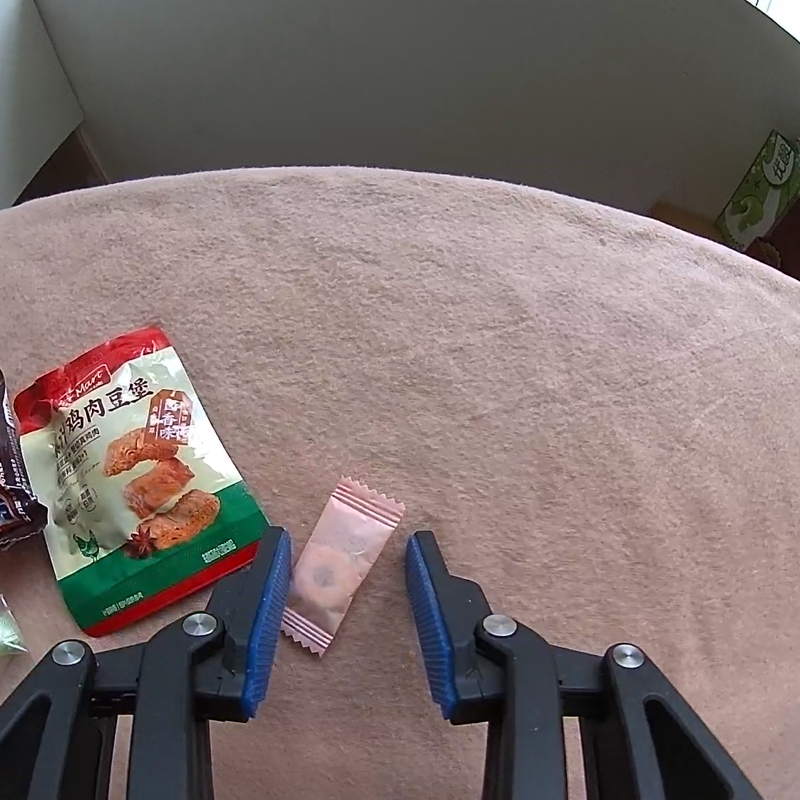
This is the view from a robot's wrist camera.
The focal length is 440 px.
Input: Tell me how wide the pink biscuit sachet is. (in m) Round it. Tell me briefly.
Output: 0.02 m or so.
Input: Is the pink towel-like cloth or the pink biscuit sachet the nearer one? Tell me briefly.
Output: That would be the pink biscuit sachet.
